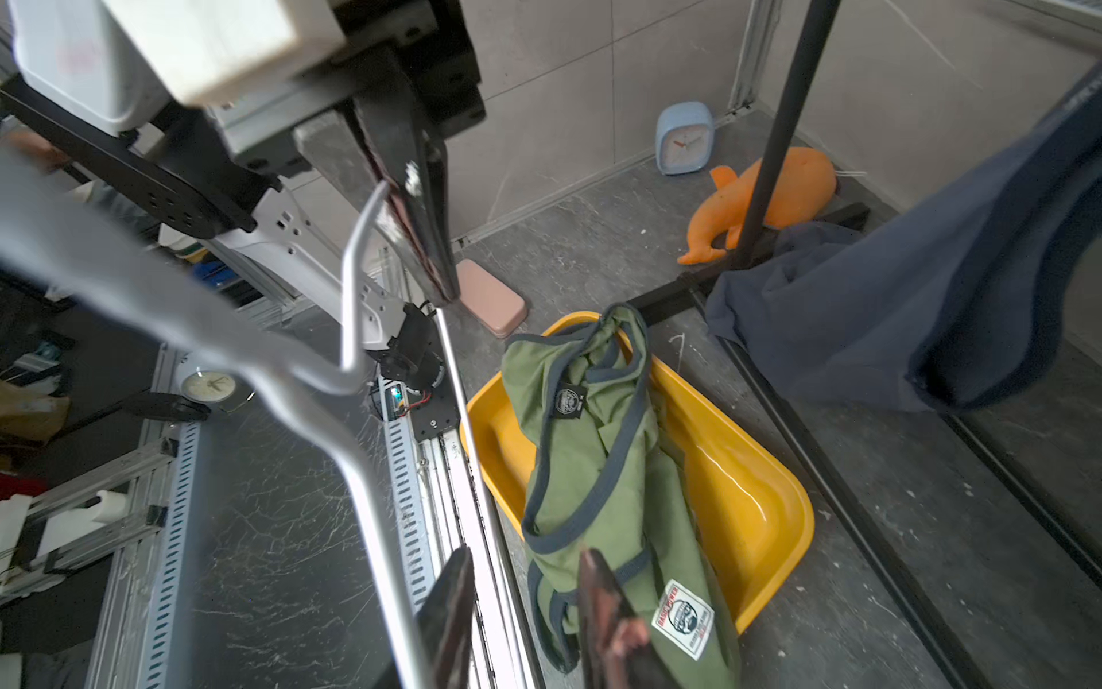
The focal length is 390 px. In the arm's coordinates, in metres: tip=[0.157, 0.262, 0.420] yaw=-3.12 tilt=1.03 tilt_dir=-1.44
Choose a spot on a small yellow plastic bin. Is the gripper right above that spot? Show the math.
Small yellow plastic bin: pixel (748, 498)
Going straight down, the gripper lands at: (598, 594)
Error right in the image ≈ 0.178 m
Error up in the image ≈ 0.088 m
Image right, in the arm's axes = (cos(yaw), sin(yaw)) = (cos(-3.12), sin(-3.12)) = (-1.000, -0.022)
Image up, in the arm's axes = (-sin(yaw), cos(yaw)) = (0.022, -1.000)
Move = error right · image right + error up · image up = 0.178 · (-1.000, -0.022) + 0.088 · (0.022, -1.000) = (-0.176, -0.092) m
Target = tip + move = (0.157, 0.262) + (-0.176, -0.092) = (-0.019, 0.170) m
Length of the move = √((-0.176)² + (-0.092)²) = 0.199 m
Lined up (within 0.02 m)? 0.199 ≥ 0.02, so no
